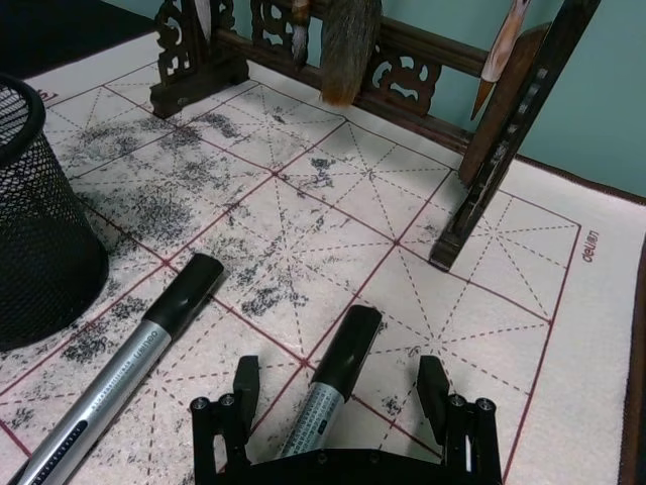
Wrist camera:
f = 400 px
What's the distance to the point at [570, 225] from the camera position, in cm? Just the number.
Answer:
28.1
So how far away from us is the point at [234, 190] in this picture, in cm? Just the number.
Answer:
27.5
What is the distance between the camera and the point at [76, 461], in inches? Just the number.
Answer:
6.1
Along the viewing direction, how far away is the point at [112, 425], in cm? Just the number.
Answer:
17.3
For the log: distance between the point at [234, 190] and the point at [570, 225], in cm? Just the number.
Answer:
24.0
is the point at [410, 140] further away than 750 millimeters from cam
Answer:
no
